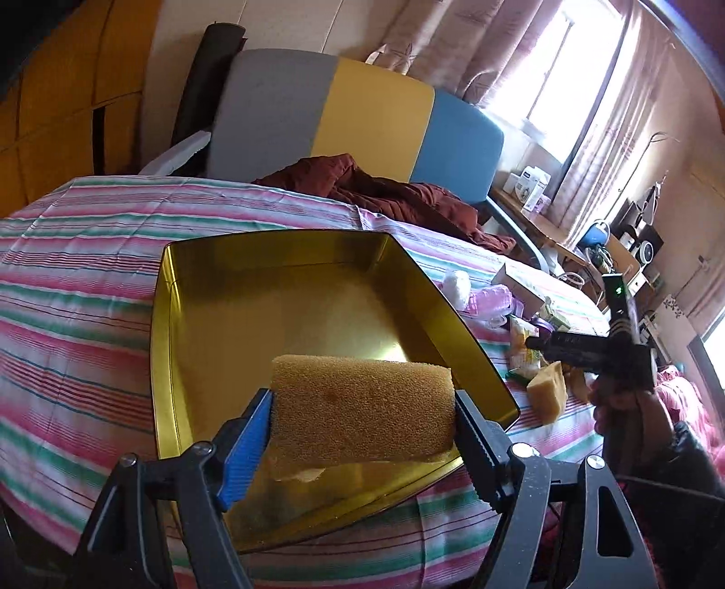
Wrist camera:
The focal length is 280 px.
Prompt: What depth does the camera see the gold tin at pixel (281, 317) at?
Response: Seen from the camera, the gold tin at pixel (281, 317) lies at a depth of 27.2 cm.

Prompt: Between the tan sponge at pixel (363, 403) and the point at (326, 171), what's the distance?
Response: Going straight from the tan sponge at pixel (363, 403) to the point at (326, 171) covers 58.3 cm.

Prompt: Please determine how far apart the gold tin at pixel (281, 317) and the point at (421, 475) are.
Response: The estimated distance from the point at (421, 475) to the gold tin at pixel (281, 317) is 19.8 cm.

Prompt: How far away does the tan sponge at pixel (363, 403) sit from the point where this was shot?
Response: In this image, the depth of the tan sponge at pixel (363, 403) is roughly 10.5 cm.

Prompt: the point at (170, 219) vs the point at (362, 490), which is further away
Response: Comparing the point at (362, 490) and the point at (170, 219), the more distant object is the point at (170, 219).

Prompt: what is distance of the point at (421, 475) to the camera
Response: Looking through the camera, the point at (421, 475) is about 20.3 cm away.

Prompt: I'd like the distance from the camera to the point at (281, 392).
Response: In this image, the depth of the point at (281, 392) is roughly 10.8 cm.

